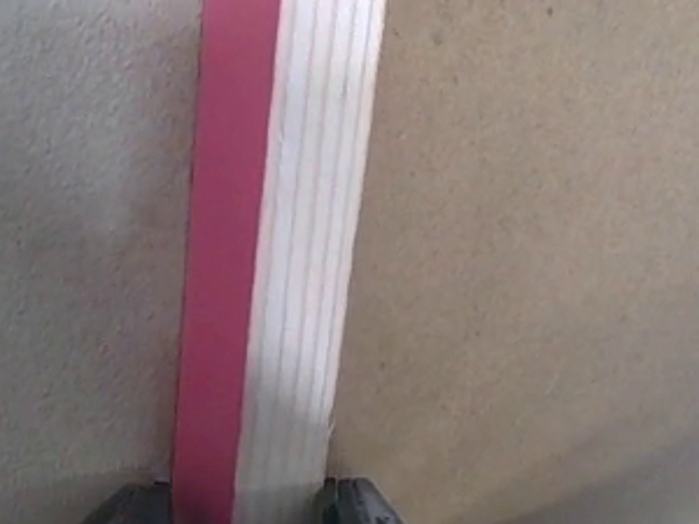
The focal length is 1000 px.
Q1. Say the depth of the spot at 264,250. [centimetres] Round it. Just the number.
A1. 13

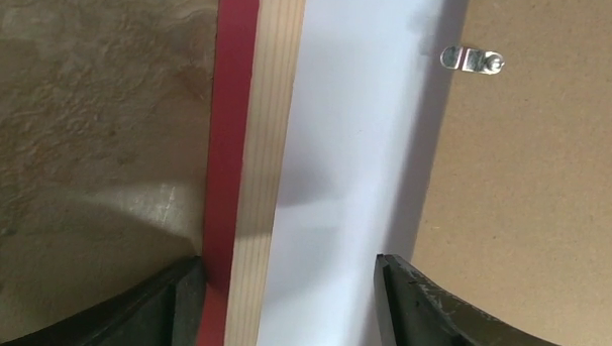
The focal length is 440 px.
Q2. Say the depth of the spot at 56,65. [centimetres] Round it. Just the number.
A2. 10

